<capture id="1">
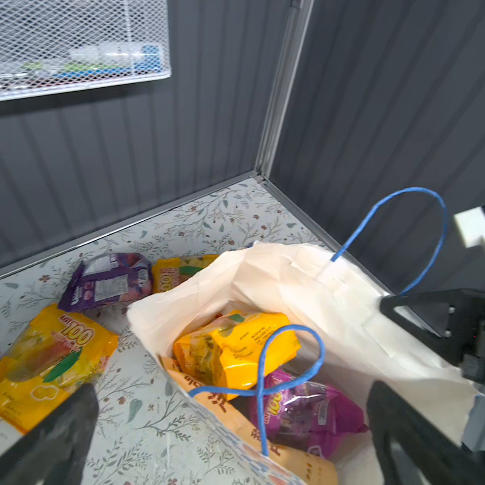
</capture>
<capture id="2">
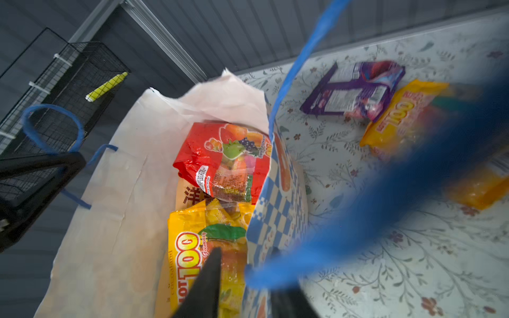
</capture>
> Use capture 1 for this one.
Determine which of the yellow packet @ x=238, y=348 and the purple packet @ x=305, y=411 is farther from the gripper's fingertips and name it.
The purple packet.
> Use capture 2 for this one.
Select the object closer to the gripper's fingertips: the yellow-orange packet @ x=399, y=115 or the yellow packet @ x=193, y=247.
The yellow packet.
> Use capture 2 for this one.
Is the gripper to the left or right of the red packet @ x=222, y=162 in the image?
Right.
